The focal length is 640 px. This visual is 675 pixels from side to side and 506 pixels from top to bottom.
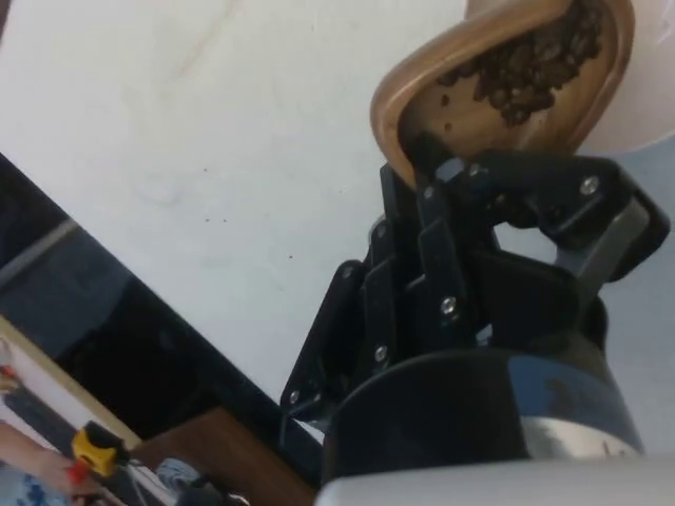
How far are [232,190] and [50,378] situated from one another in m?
0.840

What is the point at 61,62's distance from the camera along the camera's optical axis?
545 mm

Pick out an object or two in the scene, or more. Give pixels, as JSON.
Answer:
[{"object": "cup", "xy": [496, 100]}]

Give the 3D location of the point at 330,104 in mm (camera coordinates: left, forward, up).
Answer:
(6, 441, 109)

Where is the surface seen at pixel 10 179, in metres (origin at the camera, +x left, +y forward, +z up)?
(0.761, 1.493, 0.195)

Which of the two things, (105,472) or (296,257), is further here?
(105,472)

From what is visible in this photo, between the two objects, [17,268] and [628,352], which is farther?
[17,268]

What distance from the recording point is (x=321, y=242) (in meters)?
0.535

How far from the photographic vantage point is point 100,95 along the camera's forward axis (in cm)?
54.8

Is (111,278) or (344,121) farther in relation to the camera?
(111,278)

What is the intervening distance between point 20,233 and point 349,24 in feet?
4.406

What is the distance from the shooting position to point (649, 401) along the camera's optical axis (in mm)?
477

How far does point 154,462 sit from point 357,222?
0.848m

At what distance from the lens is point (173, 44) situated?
475mm

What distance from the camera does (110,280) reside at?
1.871 m

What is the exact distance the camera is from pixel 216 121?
0.503 metres

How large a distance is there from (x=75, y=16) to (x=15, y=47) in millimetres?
96

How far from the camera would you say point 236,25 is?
0.437 m
